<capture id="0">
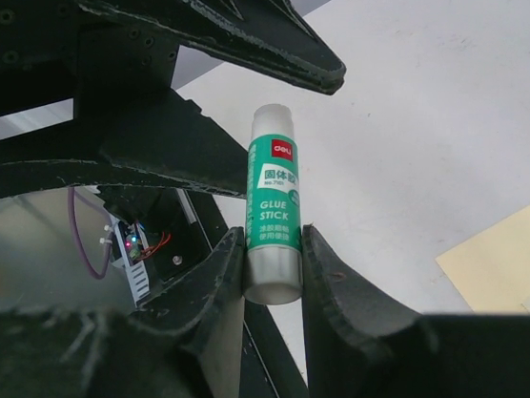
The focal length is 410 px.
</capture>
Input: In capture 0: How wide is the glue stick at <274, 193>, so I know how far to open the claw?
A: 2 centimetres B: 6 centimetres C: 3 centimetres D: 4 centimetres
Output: A
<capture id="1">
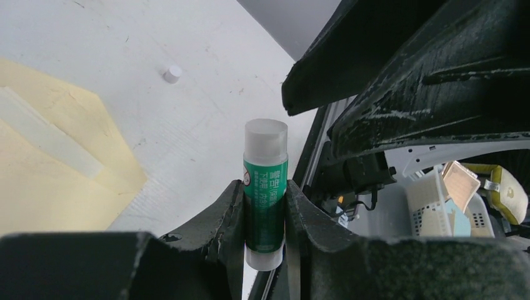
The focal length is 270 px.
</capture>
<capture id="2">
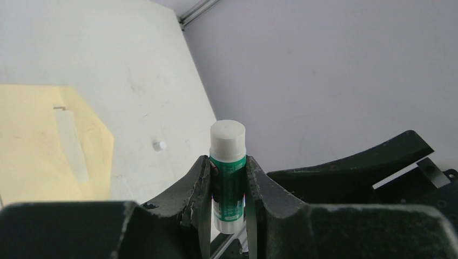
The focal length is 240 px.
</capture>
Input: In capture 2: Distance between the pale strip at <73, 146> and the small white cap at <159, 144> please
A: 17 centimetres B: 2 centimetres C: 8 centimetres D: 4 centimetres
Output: A
